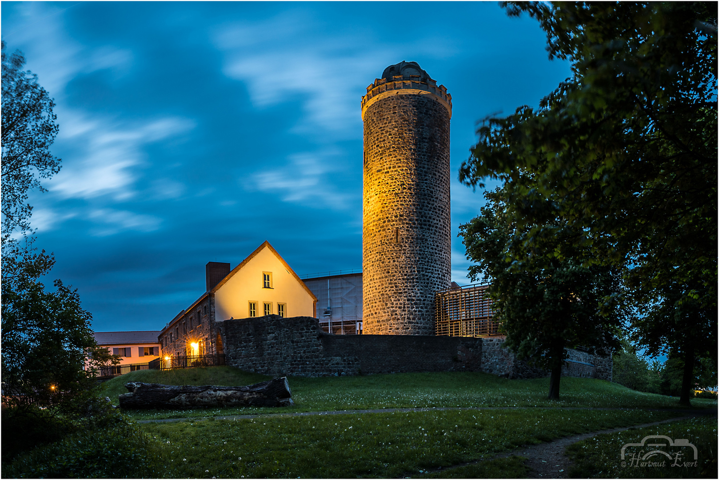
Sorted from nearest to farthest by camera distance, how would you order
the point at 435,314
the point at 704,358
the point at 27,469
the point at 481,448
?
the point at 27,469, the point at 481,448, the point at 704,358, the point at 435,314

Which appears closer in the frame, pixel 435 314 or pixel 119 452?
pixel 119 452

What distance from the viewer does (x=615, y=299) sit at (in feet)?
36.1

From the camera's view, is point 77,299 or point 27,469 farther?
point 77,299

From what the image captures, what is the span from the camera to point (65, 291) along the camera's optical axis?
1039 cm

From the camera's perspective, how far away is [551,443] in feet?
34.4

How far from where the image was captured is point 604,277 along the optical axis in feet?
58.2

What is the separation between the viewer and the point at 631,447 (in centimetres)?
873

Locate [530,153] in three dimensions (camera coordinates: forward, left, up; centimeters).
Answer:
(586, -195, 98)

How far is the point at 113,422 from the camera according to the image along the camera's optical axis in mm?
10156

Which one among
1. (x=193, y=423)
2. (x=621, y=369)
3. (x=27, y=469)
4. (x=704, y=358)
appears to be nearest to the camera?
(x=27, y=469)

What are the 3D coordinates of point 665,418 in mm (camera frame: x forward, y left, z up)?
(14688, -8719, -5077)

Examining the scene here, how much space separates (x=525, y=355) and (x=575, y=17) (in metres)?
14.7

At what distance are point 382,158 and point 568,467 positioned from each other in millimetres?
27929

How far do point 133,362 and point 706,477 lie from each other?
72.5 meters

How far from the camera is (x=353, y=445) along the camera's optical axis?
9578mm

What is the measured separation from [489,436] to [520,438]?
0.60m

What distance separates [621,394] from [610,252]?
19.0 m

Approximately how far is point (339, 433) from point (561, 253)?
5.60m

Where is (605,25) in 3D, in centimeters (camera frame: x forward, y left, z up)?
(664, -316, 276)

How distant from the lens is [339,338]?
1085 inches

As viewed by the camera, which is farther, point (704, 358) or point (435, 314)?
point (435, 314)

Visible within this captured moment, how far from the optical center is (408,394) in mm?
20125
